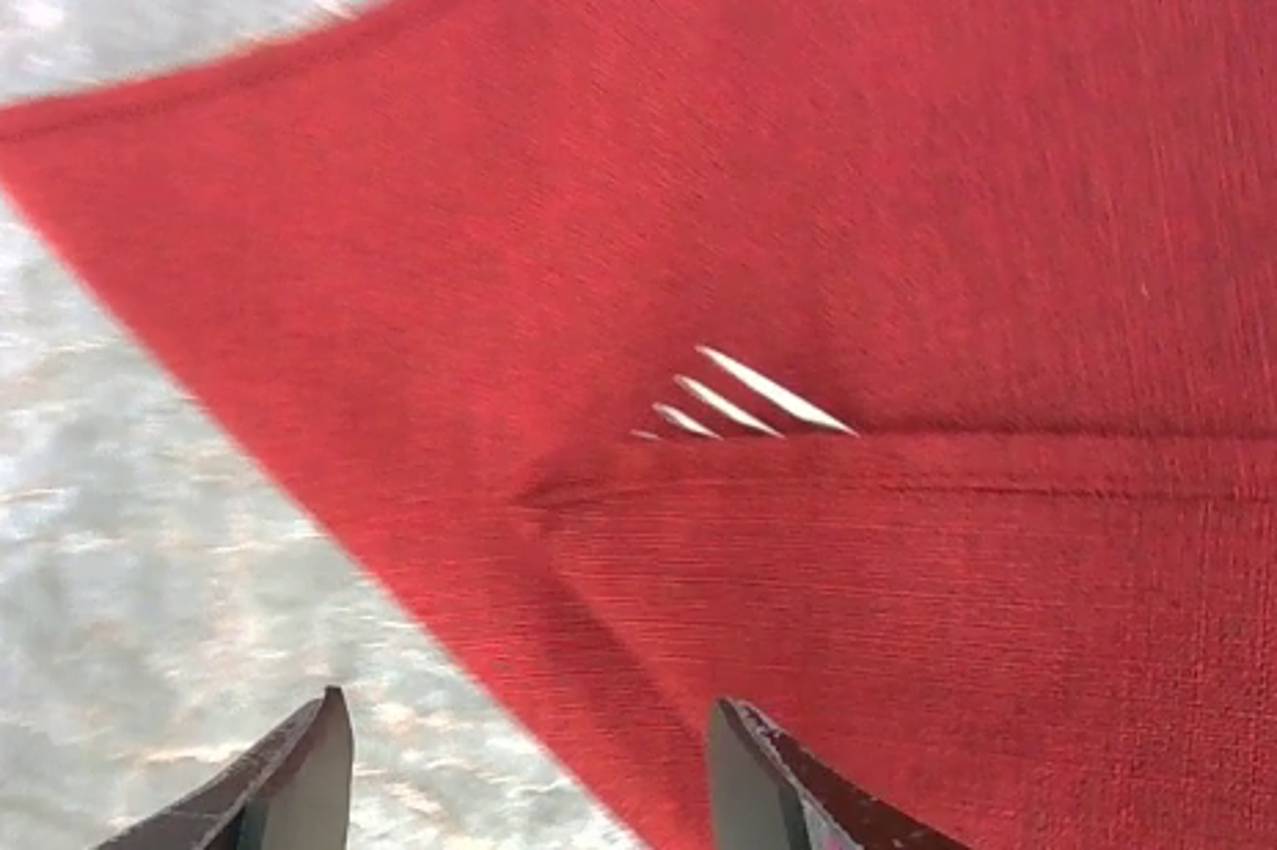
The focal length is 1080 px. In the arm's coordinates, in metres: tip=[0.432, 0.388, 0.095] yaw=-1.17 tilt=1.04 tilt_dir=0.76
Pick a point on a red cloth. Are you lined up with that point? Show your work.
Red cloth: pixel (1047, 191)
Spot straight below the gripper: (720, 705)
Gap right in the image ~ 0.063 m
Gap up in the image ~ 0.086 m
Image right, in the arm's axes = (cos(yaw), sin(yaw)) = (cos(-1.17), sin(-1.17)) = (0.390, -0.921)
Image up, in the arm's axes = (-sin(yaw), cos(yaw)) = (0.921, 0.390)
Move = gap right * image right + gap up * image up = 0.063 * (0.390, -0.921) + 0.086 * (0.921, 0.390) = (0.104, -0.024) m
Goal = tip + move = (0.432, 0.388) + (0.104, -0.024) = (0.536, 0.364) m
Length of the move = sqrt(0.104**2 + (-0.024)**2) = 0.107 m
Lined up (within 0.02 m)? 0.107 >= 0.02, so no
